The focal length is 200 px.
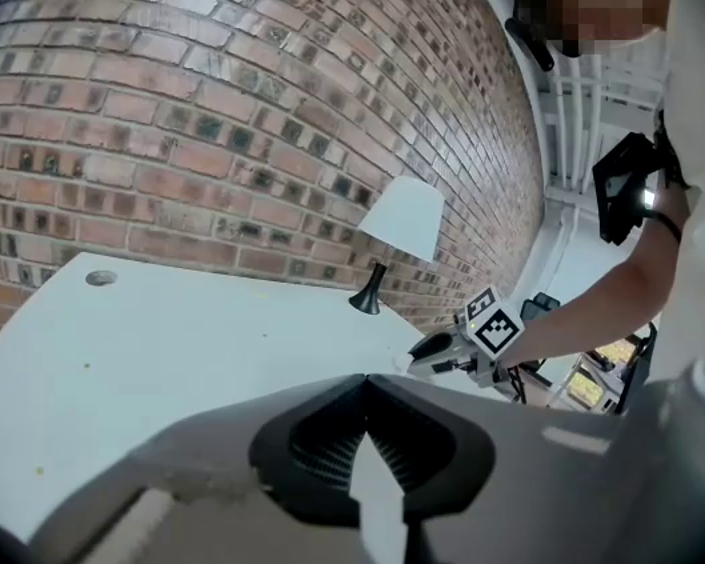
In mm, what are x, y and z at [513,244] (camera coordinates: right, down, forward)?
(1606, -362, 1659)

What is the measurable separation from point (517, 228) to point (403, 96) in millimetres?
1807

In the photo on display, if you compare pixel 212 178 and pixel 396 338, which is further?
pixel 396 338

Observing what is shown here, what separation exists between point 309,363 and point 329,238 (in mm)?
354

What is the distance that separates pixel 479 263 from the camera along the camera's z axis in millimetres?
1253

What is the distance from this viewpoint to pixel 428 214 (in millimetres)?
452

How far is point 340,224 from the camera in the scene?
0.55 meters

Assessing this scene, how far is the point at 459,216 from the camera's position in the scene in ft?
2.84

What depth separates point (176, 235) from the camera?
33.7 cm

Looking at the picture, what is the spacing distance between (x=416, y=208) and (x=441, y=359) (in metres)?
0.33

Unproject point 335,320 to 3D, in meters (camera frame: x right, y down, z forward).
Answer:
(-0.039, 0.087, 0.448)

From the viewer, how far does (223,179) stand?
344 millimetres

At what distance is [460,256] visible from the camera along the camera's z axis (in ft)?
3.41

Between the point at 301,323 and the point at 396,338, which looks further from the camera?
the point at 396,338

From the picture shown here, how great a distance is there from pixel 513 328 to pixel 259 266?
20.75 inches

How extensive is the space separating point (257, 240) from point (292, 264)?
0.11 m

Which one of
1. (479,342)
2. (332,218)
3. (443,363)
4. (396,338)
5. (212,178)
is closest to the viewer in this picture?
(479,342)

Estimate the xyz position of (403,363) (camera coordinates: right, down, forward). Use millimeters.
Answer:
(86, 141, 330)

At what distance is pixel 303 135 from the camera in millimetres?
384

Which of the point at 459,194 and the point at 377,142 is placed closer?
the point at 377,142

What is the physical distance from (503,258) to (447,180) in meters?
1.33

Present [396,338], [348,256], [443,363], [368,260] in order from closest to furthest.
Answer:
[443,363]
[396,338]
[348,256]
[368,260]

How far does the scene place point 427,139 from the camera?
1.855 feet
